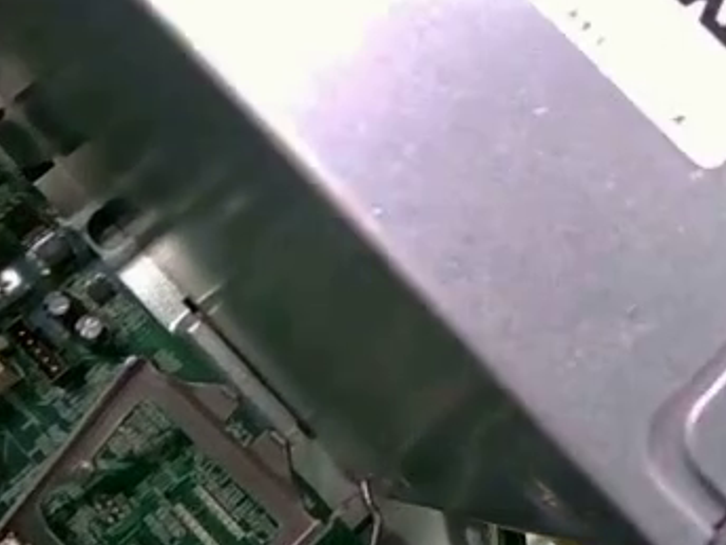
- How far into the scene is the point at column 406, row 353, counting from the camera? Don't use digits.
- six centimetres
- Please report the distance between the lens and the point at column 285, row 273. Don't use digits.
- eight centimetres
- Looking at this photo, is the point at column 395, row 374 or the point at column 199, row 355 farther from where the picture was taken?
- the point at column 199, row 355
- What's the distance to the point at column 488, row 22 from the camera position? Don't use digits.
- five centimetres
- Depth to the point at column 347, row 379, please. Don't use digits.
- ten centimetres
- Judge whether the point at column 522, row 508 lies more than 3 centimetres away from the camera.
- yes
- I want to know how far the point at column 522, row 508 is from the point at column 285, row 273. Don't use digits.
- three centimetres
